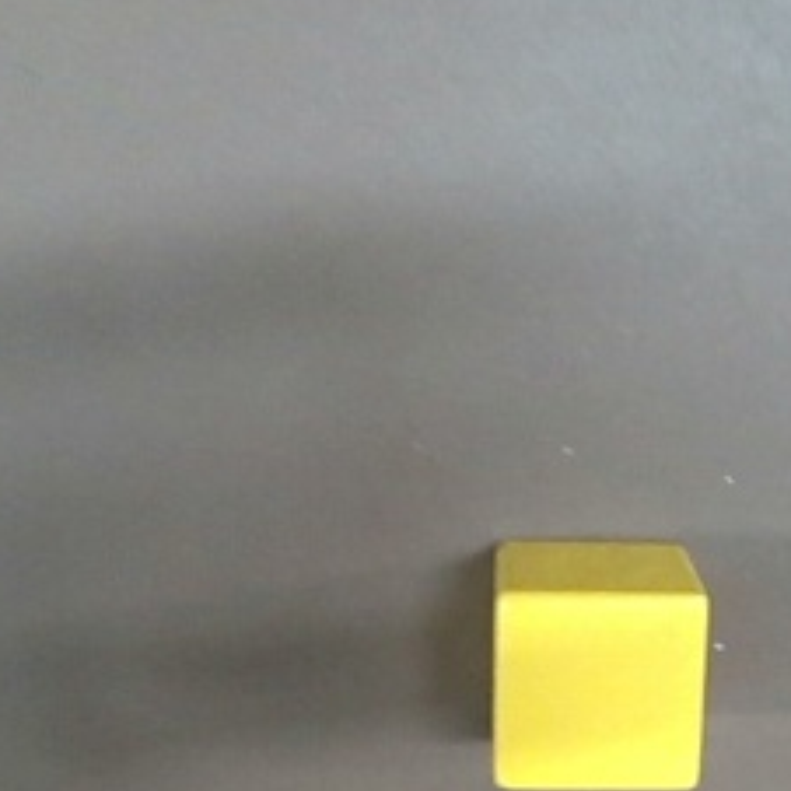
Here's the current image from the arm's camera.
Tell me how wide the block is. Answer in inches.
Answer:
2.0 inches or so.
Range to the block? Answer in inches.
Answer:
Around 13.0 inches.
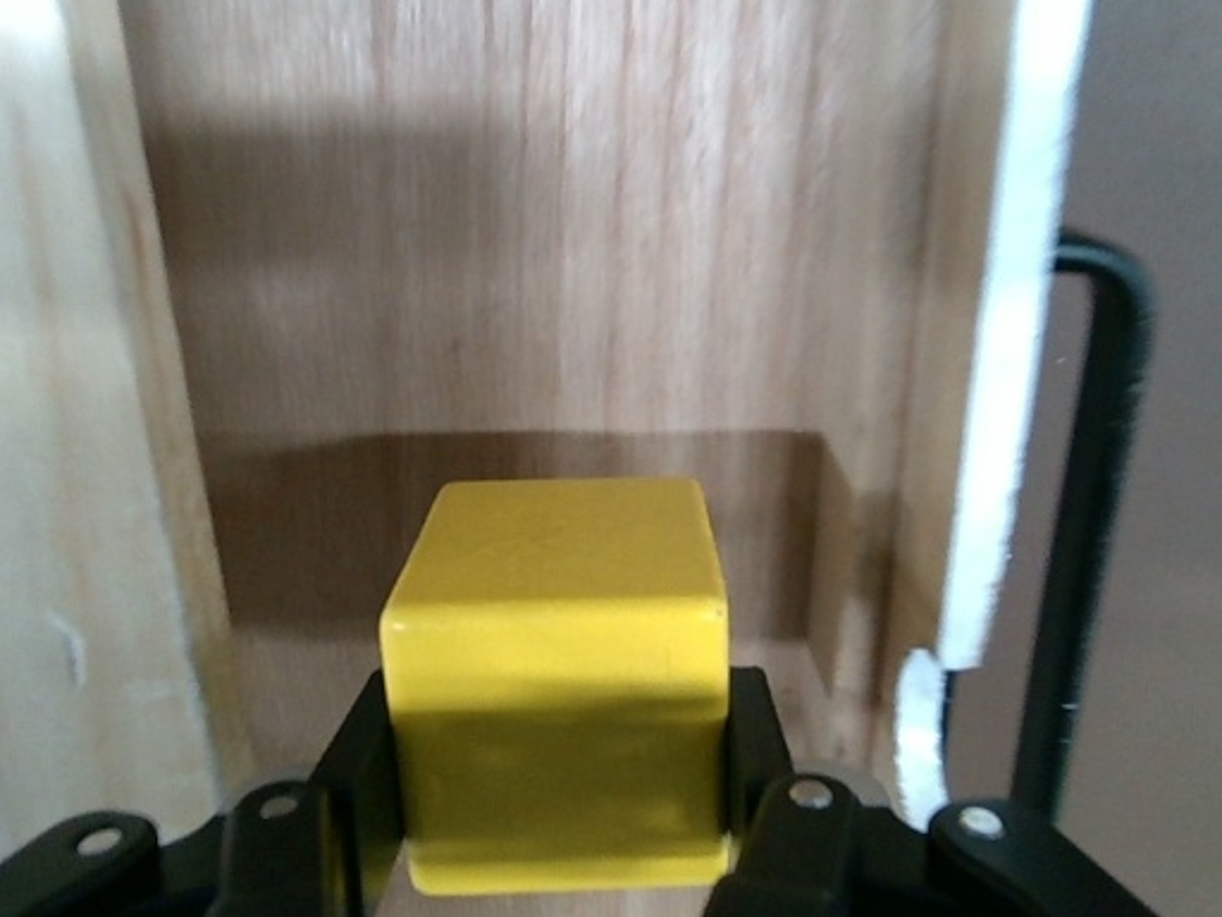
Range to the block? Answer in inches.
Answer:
Around 5.2 inches.
